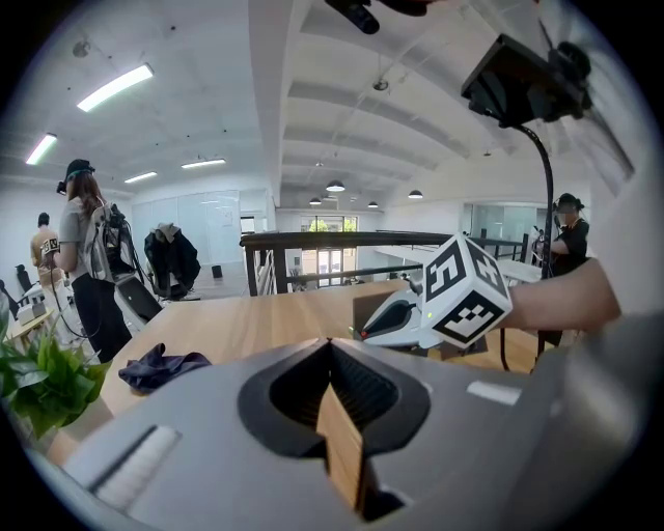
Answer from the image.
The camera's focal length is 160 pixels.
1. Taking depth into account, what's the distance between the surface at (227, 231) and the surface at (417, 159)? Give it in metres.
6.12 m.
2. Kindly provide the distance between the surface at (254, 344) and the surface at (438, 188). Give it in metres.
6.06 m.
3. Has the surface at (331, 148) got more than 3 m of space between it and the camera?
Yep.
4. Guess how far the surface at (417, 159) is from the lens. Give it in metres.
3.93 m.
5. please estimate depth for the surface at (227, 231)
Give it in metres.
4.06 m.
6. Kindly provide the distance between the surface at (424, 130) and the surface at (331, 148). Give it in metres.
2.39 m.
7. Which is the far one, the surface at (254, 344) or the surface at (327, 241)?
The surface at (327, 241).
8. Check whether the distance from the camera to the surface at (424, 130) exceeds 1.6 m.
Yep.
